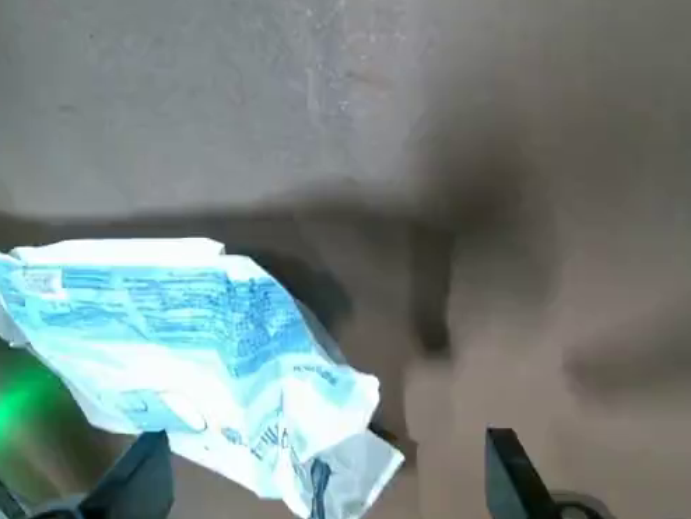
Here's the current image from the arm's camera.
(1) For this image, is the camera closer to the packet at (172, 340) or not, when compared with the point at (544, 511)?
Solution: nope
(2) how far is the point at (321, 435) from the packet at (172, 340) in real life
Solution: about 0.063 m
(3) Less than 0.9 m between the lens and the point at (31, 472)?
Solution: yep
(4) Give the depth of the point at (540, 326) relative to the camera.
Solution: about 0.144 m
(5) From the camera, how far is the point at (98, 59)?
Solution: about 0.159 m
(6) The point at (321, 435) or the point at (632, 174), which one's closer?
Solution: the point at (632, 174)
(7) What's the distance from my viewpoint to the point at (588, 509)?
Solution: about 0.095 m
